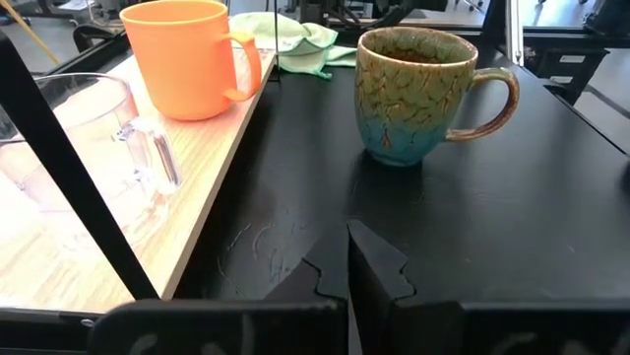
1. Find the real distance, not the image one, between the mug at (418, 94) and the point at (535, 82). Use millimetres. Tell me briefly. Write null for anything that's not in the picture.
Straight-line distance, the mug at (418, 94) to the point at (535, 82): 344 millimeters.
